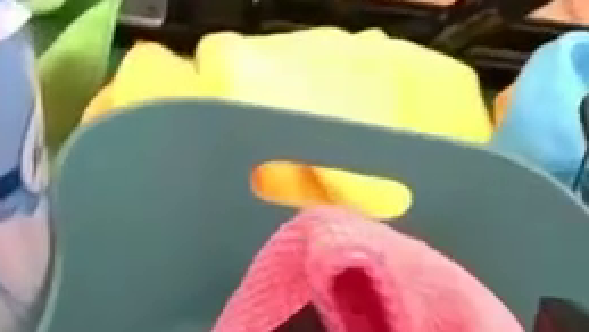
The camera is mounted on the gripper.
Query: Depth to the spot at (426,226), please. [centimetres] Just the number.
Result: 28.9
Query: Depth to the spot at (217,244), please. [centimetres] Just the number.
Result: 29.6
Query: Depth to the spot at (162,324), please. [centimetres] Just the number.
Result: 31.4
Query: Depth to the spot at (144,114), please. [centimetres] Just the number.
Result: 25.8
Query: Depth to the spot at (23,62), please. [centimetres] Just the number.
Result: 20.1
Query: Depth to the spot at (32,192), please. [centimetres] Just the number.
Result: 22.4
